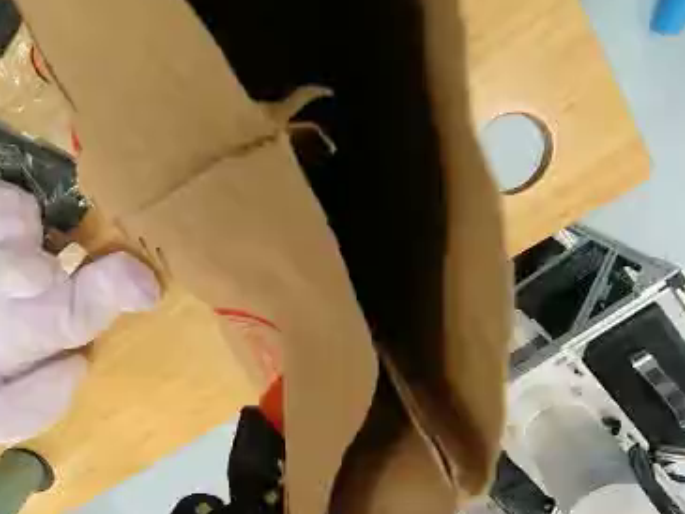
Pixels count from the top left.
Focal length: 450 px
<question>whats closer to the camera the lilac plush toy located at (6,319) or the point at (639,34)</question>
<answer>the lilac plush toy located at (6,319)</answer>
<question>Find the depth of the point at (573,501).</question>
<answer>58.5 cm</answer>
<question>Determine the distance from the point at (573,501) to the lilac plush toy located at (6,319).</question>
<answer>73.0 cm</answer>
<question>What depth does the camera see the point at (652,109) at?</question>
<answer>115.7 cm</answer>
<question>So how far away from us is the point at (532,188) in this picture?</question>
<answer>51.1 cm</answer>
<question>please estimate depth for the point at (627,396)</question>
<answer>76.1 cm</answer>
<question>Find the depth of the point at (147,430).</question>
<answer>61.4 cm</answer>
